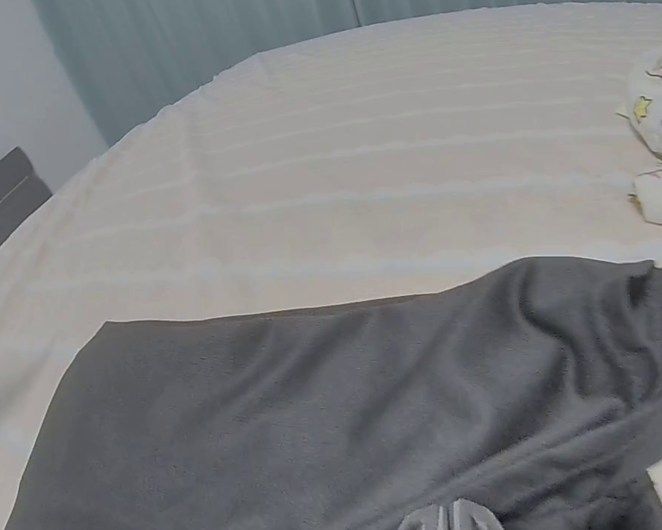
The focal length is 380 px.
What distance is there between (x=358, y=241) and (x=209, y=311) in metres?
0.10

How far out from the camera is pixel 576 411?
0.316 feet

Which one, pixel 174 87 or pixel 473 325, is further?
pixel 174 87

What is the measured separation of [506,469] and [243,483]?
91 mm

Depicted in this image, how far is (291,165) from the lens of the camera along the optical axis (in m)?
0.38

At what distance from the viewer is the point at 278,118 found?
52.2 cm

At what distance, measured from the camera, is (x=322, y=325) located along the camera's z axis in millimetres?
162

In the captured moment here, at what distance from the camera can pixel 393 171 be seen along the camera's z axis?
0.990 feet

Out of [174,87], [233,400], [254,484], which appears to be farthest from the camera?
[174,87]

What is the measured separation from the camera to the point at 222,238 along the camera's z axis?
314 mm

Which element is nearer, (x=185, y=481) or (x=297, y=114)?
(x=185, y=481)

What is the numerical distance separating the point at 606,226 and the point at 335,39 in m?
1.07

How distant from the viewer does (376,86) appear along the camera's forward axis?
1.679 feet

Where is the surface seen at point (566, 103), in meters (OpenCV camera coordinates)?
(0.215, -0.162, 0.314)

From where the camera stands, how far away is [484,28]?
27.36 inches

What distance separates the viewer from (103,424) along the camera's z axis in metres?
0.18

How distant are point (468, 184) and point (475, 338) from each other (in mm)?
162

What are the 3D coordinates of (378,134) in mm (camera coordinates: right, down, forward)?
(42, -127, 372)

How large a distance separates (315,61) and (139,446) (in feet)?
2.75

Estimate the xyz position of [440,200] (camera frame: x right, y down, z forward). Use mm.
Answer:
(71, -44, 252)

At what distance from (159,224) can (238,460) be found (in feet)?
1.01

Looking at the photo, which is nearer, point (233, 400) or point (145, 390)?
point (233, 400)

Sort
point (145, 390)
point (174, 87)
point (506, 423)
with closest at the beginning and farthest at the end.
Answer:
point (506, 423) < point (145, 390) < point (174, 87)
